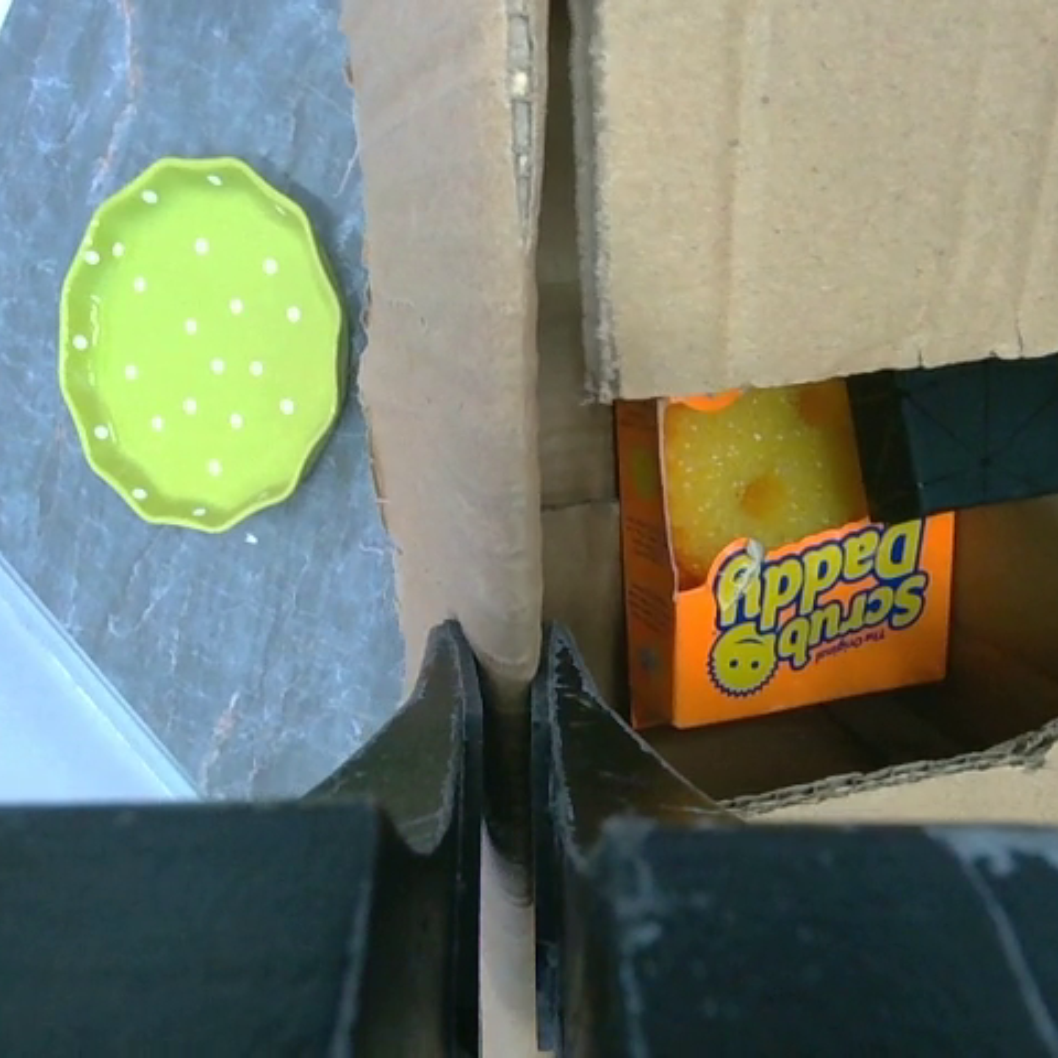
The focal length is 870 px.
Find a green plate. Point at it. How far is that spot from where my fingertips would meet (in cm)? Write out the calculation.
Where the fingertips would meet: at (517, 641), depth ~ 14.9 cm
Green plate: at (201, 347), depth ~ 47.3 cm
Forward = object depth - fingertip depth = 47.3 - 14.9 = 32.4 cm
Right of the fingertips ~ -17.7 cm
Down from the fingertips ~ -12.0 cm
Total distance = sqrt(forward**2 + right**2 + down**2) = sqrt(32.4**2 + (-17.7)**2 + (-12.0)**2) = 38.8 cm
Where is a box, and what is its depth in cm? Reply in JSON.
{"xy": [957, 177], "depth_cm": 10.1}
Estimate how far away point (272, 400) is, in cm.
45.7
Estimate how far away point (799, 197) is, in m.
0.101
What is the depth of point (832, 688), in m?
0.288
